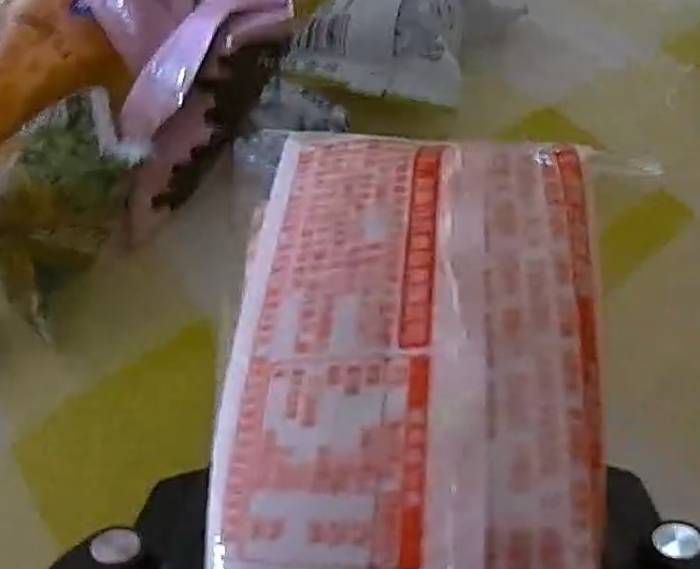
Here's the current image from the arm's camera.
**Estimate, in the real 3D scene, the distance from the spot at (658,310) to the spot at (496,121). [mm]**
Straight line: 73 mm.

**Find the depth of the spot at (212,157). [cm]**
The depth is 16.1 cm.

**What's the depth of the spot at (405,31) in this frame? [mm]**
It's about 172 mm away.

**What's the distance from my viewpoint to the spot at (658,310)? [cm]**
I'd say 14.0 cm.

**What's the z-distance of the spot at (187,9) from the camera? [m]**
About 0.162 m.

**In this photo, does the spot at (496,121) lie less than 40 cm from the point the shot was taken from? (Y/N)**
Y

